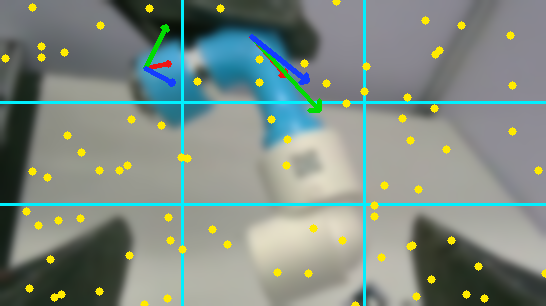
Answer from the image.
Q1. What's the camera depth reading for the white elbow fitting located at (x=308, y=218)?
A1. The depth is 6.9 inches.

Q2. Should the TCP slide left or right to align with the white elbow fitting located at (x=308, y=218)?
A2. Right, judging by the image.

